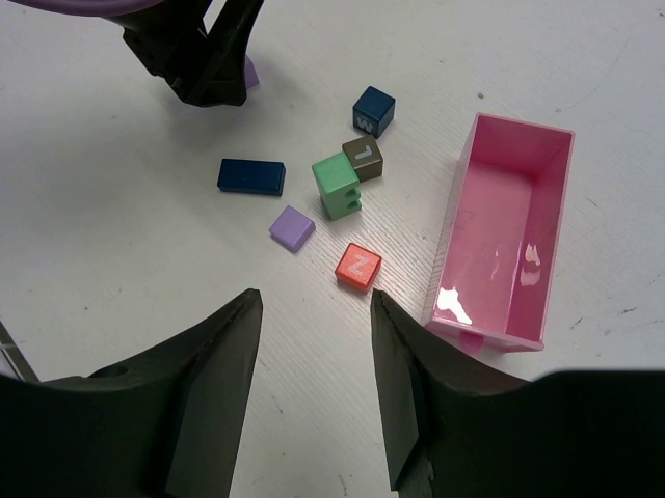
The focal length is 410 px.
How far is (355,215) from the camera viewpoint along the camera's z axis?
374 mm

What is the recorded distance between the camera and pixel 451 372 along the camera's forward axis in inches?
3.04

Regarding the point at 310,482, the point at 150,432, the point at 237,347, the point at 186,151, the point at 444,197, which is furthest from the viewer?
the point at 186,151

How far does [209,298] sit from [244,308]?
0.26 meters

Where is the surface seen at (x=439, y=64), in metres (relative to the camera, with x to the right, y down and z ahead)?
(0.108, -0.194, 0.411)

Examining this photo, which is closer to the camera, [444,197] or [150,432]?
[150,432]

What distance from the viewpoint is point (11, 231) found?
1.309 feet

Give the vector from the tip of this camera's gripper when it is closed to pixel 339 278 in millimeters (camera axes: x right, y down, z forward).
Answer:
(12, 3, 192)

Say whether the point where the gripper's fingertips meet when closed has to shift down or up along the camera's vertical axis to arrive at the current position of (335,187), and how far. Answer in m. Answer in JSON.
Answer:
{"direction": "up", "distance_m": 0.070}

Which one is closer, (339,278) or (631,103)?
(339,278)

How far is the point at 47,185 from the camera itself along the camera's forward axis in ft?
1.35

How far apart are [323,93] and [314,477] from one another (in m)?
0.35

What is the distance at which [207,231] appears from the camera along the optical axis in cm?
38.1

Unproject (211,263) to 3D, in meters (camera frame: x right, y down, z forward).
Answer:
(-0.111, 0.007, 0.373)

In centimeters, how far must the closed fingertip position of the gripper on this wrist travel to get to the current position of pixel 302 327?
20.7

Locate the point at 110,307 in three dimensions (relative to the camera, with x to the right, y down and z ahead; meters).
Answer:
(-0.203, 0.048, 0.369)

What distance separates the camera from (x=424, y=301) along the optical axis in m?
0.35

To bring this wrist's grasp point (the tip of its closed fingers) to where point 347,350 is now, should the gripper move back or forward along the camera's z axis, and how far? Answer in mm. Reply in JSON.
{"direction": "forward", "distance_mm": 193}

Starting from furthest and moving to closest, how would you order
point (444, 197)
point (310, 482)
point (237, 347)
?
1. point (444, 197)
2. point (310, 482)
3. point (237, 347)

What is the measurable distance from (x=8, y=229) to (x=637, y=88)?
630 millimetres

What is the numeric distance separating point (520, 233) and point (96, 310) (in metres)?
0.39

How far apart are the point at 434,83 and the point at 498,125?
11.7cm

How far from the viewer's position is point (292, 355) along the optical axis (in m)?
0.34

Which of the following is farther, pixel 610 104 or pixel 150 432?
pixel 610 104

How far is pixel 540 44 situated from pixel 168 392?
480mm

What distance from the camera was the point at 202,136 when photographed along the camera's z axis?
410mm

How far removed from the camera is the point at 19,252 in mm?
392
